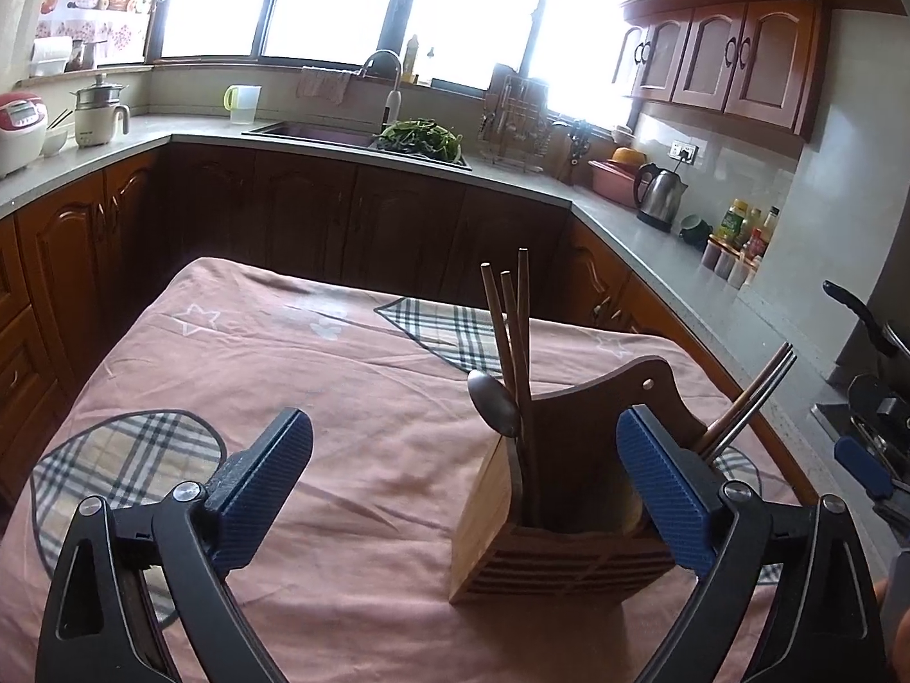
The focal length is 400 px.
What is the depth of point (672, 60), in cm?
111.6
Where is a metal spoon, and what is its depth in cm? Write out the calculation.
Pixel: (493, 401)
Opposite edges: (473, 370), (516, 438)
Size in the image = √((516 − 473)² + (438 − 370)²) = 80 px
Actual size ≈ 3.6 cm
Distance from the camera = focal length × actual size / size in the image = 400 × 3.6 / 80 = 18.0 cm
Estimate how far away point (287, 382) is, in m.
0.35
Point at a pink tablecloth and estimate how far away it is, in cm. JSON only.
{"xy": [326, 390], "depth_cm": 35.5}
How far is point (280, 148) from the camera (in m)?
1.09
